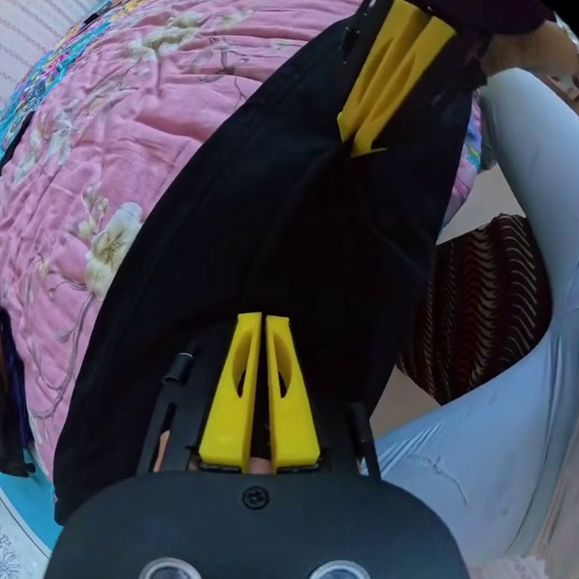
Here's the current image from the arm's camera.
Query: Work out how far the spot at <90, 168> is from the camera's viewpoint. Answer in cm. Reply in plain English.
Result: It's roughly 27.0 centimeters from the lens.
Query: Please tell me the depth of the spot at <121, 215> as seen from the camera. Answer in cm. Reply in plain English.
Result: The spot at <121, 215> sits about 24.2 centimeters away.
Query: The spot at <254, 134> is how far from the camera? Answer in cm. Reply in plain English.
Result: Around 23.7 centimeters.
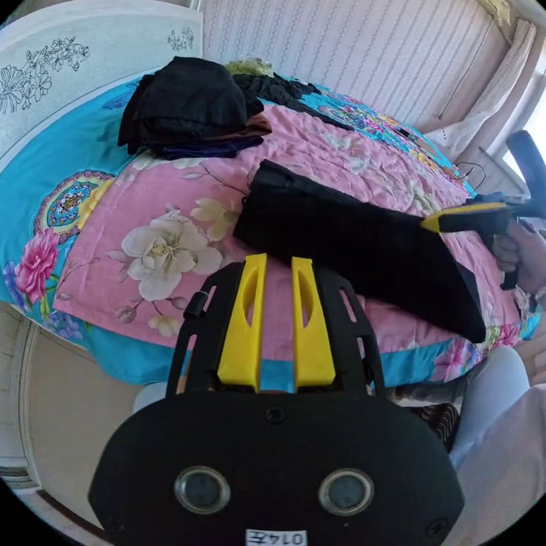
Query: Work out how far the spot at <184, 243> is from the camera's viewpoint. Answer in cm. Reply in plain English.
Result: It's roughly 32.6 centimeters from the lens.
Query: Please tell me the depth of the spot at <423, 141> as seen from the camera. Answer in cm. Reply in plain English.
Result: The spot at <423, 141> sits about 150.9 centimeters away.
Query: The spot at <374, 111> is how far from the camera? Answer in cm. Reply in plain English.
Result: Around 160.9 centimeters.
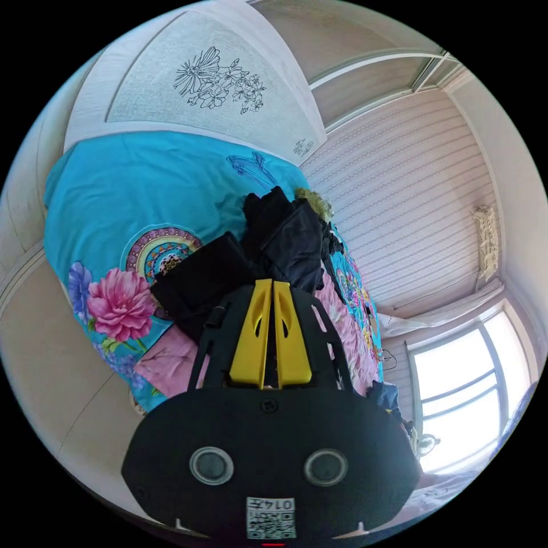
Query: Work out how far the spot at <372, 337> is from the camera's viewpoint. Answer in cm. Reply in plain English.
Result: It's roughly 180.9 centimeters from the lens.
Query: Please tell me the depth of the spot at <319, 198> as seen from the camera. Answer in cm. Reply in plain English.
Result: The spot at <319, 198> sits about 158.1 centimeters away.
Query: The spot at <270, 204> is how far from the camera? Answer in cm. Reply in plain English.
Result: Around 58.5 centimeters.
